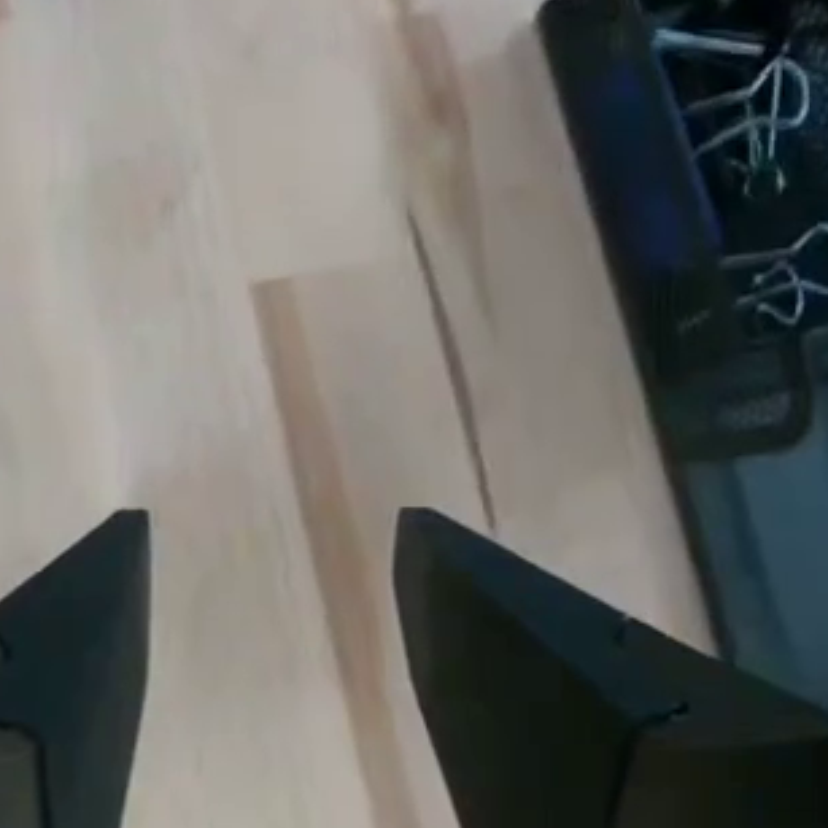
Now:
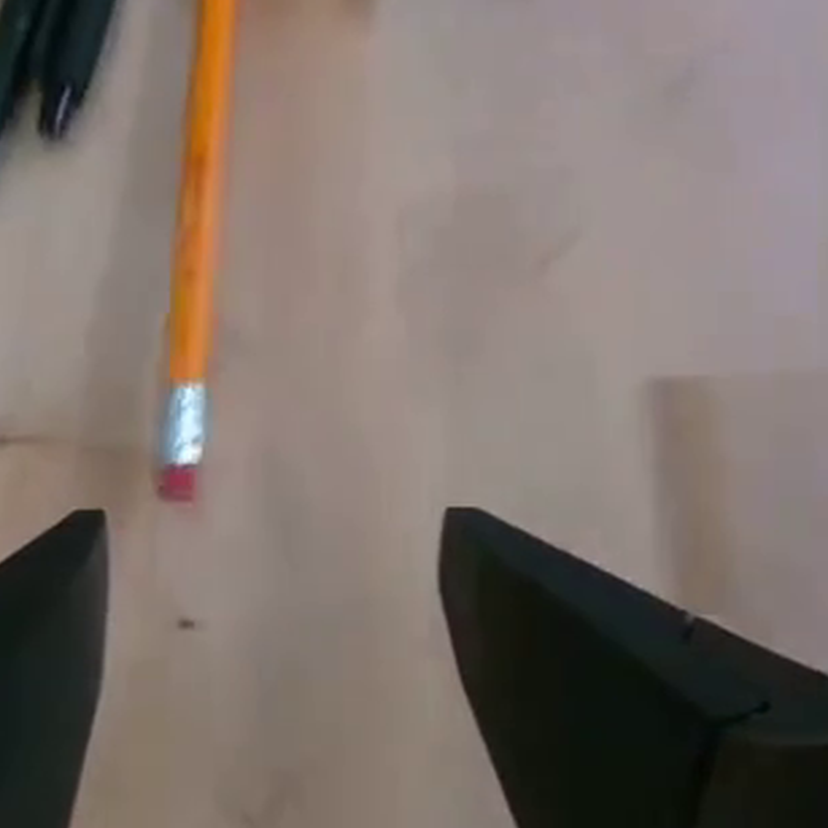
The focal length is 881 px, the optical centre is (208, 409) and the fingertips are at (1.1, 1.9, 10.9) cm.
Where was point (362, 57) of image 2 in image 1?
[2, 54]
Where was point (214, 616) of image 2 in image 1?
out of view
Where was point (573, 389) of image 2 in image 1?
[198, 305]
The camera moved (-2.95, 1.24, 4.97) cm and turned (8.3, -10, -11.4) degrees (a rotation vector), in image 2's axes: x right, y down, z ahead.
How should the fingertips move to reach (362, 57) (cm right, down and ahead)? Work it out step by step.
In image 1: (2, 54)
Lens distortion: small
Corrected for the turn = (2, 54) rotated by (-8.3, 10, 11.4) degrees = (221, 183)
Parallax in x = 221 - 362 = -141 px
Pixels from centre = 221 - 208 = 13 px
Depth = (focal length · move right - pixels from centre · move ahead) / parallax = (881 · (-2.95) - 13 · 4.97) / (-141) = (-2598.95 - 64.61) / (-141) = -2663.56 / (-141) = 18.9 cm
Right of the camera = (x - centre x) · depth / focal length = (362 - 208) · 18.9 / 881 = 3.3 cm
Down from the camera = (y - centre y) · depth / focal length = (57 - 409) · 18.9 / 881 = -7.6 cm
From the fingertips = (right, down, depth) - fingertips = (3.3, -7.6, 18.9) - (1.1, 1.9, 10.9) = (2.2, -9.5, 8.0) cm
Between the fingers? no
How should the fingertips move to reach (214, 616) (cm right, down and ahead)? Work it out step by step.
In image 1: out of view, so can't triangulate
Depth by eye ≈ 15.0 cm
Right of the camera = (x - centre x) · depth / focal length = (214 - 208) · 15.0 / 881 = 0.1 cm
Down from the camera = (y - centre y) · depth / focal length = (616 - 409) · 15.0 / 881 = 3.5 cm
From the fingertips = (right, down, depth) - fingertips = (0.1, 3.5, 15.0) - (1.1, 1.9, 10.9) = (-1.0, 1.6, 4.1) cm
Between the fingers? no
